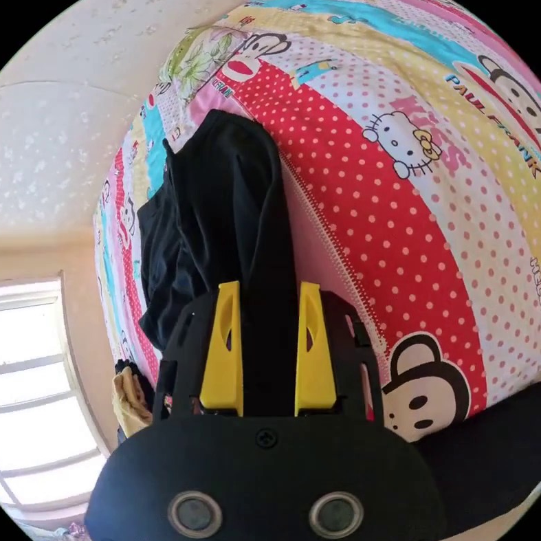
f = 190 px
Which has the larger depth value, the point at x=188, y=209 or the point at x=392, y=348?

the point at x=188, y=209

Can you tell how far the point at x=188, y=189 is from the camera? [mm]

~274 millimeters

What's the depth to the point at x=397, y=238? [mm]

~162 millimeters

Let me know the depth of the point at x=204, y=188. [mm]

~272 millimeters

Please report the distance between the lens and the point at x=298, y=142. [mm]

~219 millimeters

Where along the depth axis is the point at x=206, y=216, counting from the camera? [mm]

~254 millimeters

Next, the distance between the point at x=397, y=238 and the point at x=206, y=216. [mm]

~233 millimeters

